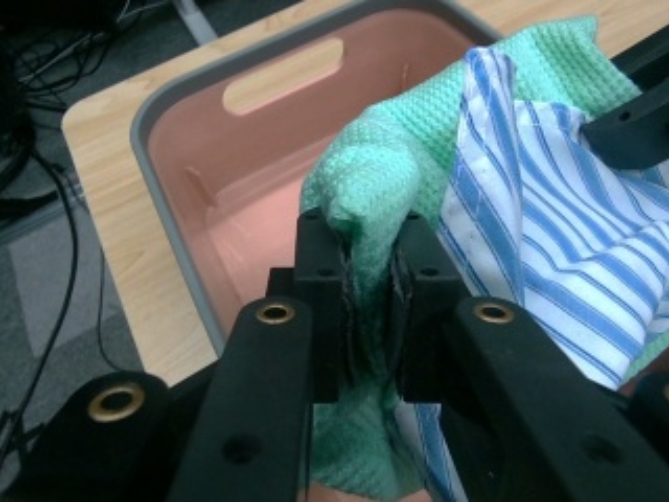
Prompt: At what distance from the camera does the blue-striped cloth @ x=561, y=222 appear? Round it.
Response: 13cm.

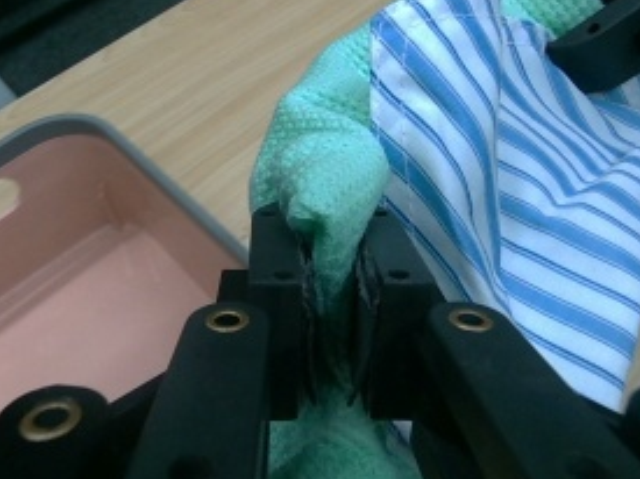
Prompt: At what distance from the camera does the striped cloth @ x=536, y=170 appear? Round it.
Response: 12cm.

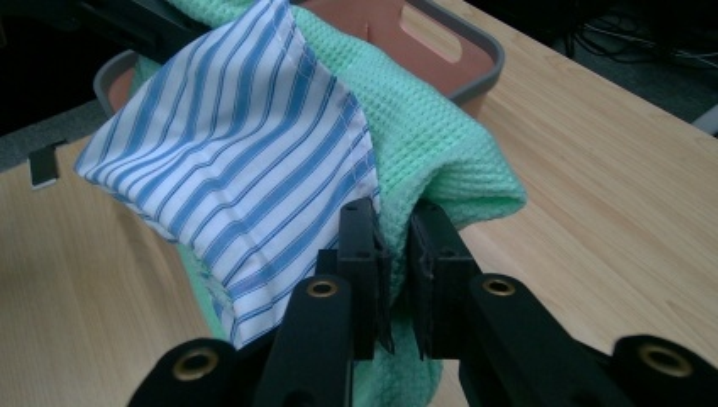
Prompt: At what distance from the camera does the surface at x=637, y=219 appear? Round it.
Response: 30cm.

